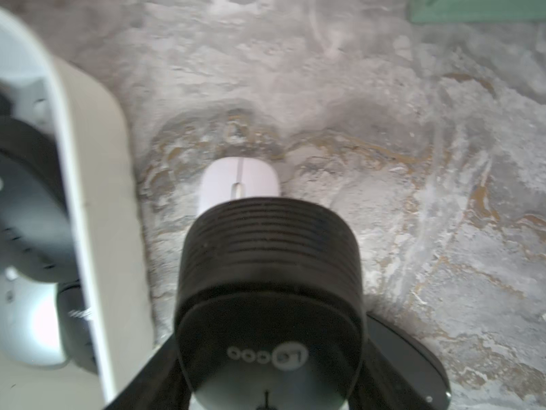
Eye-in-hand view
Give me the range from the camera to the white mouse at (239, 181). -> 154 mm
What's the distance to pixel (374, 221) from the camera position? -> 178 mm
Need to know if pixel (499, 327) is further from the camera than pixel (23, 73). Yes or no? -> Yes
Q: distance between the white mouse at (239, 181) and pixel (339, 134)? -> 80 mm
